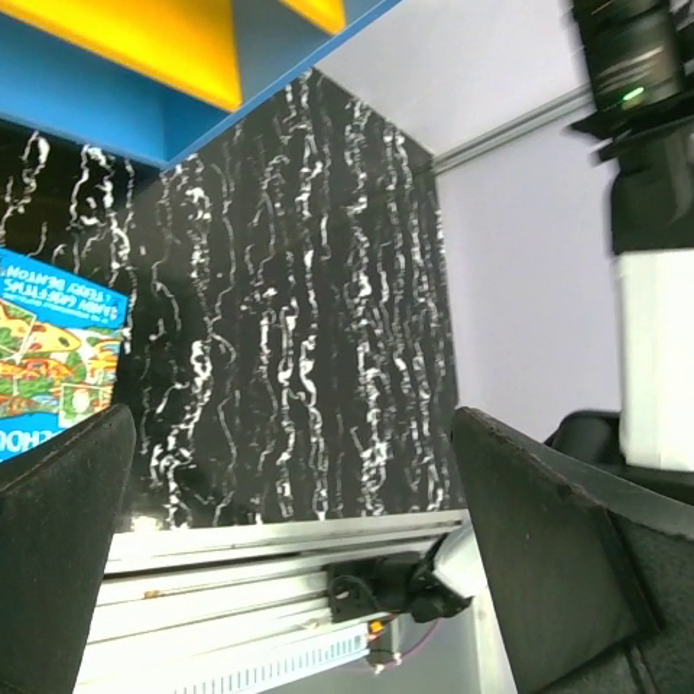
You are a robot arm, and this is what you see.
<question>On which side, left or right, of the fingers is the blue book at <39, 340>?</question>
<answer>left</answer>
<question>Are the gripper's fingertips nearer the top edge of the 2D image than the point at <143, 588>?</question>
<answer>yep</answer>
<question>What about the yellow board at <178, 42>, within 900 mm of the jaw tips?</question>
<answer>yep</answer>
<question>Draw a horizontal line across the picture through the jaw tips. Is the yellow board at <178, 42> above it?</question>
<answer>yep</answer>
